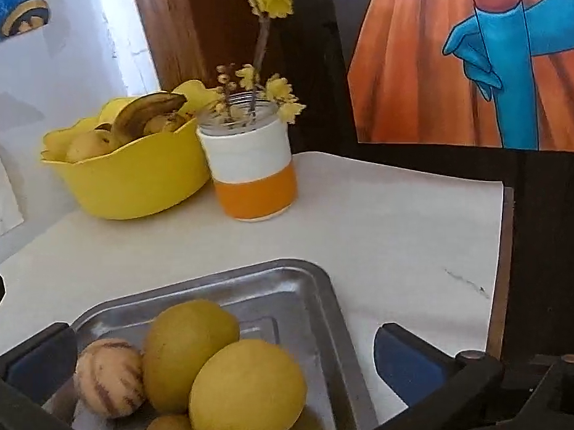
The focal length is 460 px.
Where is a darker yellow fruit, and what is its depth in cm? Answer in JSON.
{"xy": [188, 352], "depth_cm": 24.3}
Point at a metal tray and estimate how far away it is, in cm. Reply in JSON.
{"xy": [300, 290], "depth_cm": 31.2}
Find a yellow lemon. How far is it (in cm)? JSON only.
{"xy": [247, 392], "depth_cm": 20.4}
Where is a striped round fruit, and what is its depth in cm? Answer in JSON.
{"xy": [108, 377], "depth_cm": 24.6}
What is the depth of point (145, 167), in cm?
41.9
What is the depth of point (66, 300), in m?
0.383
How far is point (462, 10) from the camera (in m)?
0.519
